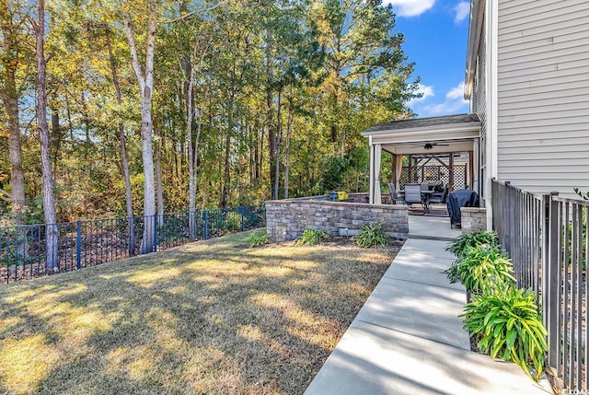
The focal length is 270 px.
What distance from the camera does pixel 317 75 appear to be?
12.1 meters

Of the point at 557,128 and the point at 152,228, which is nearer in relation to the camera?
the point at 557,128

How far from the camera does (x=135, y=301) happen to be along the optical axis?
362 cm

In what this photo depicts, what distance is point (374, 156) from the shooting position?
8.71 m

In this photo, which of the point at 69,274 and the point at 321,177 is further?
the point at 321,177

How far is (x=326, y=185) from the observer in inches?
537

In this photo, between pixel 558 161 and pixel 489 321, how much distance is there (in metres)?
3.94

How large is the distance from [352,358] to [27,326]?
11.7 ft

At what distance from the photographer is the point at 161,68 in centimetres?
977

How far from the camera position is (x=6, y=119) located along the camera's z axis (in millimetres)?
8148

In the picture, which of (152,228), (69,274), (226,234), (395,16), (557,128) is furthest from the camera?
(395,16)

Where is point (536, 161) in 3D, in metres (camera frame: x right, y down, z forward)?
(4.16, -0.62, 4.71)

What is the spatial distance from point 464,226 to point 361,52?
40.5 feet

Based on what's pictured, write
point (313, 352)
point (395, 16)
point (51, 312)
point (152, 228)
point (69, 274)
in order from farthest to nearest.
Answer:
point (395, 16), point (152, 228), point (69, 274), point (51, 312), point (313, 352)

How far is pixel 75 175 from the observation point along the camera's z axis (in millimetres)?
11898

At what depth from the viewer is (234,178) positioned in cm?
1359

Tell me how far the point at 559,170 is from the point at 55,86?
586 inches

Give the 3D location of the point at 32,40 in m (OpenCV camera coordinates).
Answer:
(-7.57, -4.55, 7.90)

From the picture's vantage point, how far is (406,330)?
2.60 m

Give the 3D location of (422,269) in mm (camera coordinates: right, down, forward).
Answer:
(1935, 1082, 4117)

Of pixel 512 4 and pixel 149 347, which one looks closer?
pixel 149 347

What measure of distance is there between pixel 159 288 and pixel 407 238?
188 inches

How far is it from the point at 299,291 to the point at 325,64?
40.7ft
